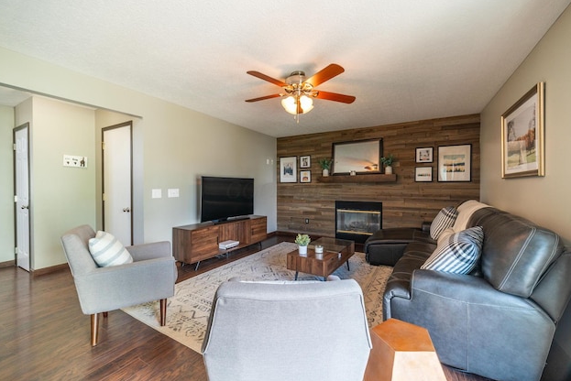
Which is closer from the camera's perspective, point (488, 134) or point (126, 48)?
point (126, 48)

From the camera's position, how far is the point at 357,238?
5318mm

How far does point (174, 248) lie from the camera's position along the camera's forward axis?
372 cm

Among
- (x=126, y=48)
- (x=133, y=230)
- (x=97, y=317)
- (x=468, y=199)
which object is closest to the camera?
(x=97, y=317)

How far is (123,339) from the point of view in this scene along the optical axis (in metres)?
1.94

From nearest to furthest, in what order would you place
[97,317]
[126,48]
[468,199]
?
1. [97,317]
2. [126,48]
3. [468,199]

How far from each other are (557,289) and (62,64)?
439 centimetres

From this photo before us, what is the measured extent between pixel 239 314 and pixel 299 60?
2.29 m

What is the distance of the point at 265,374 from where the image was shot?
2.90ft

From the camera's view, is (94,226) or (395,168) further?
(395,168)

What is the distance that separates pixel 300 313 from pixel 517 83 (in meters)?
3.36

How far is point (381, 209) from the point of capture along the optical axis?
5.06 metres

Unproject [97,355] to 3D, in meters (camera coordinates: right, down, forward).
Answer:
(-1.36, 1.20, 1.75)

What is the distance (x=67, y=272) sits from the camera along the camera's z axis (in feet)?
11.3

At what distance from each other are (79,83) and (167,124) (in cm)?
109

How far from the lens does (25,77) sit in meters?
2.31

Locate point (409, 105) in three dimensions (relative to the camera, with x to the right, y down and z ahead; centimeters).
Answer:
(194, -133, 377)

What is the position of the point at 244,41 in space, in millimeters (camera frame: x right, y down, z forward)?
(-352, -1275, 2061)

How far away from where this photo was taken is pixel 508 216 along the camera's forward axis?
6.33ft

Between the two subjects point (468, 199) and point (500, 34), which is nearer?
point (500, 34)

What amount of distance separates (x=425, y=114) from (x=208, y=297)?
14.6 ft

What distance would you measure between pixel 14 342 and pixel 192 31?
2822 millimetres

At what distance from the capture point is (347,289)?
848 mm
